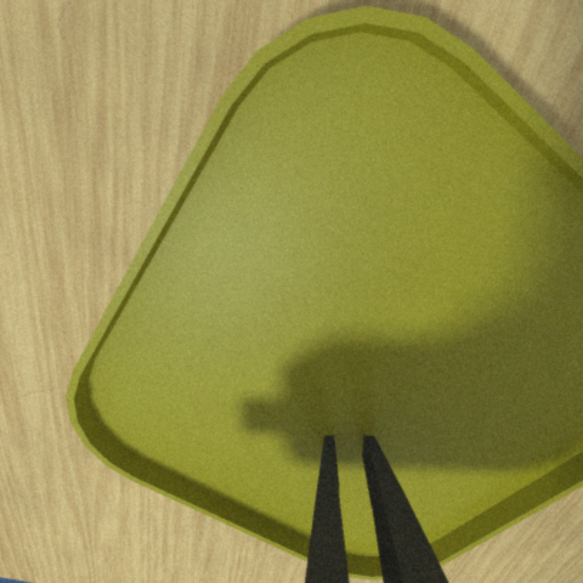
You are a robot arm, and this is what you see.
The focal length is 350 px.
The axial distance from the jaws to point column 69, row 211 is 0.3 inches.
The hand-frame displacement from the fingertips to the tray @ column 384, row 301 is 0.3 inches to the right, 2.4 inches up and 0.0 inches forward.
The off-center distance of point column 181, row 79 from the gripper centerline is 1.9 inches to the left.
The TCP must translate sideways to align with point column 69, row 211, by 3.3 inches to the left.
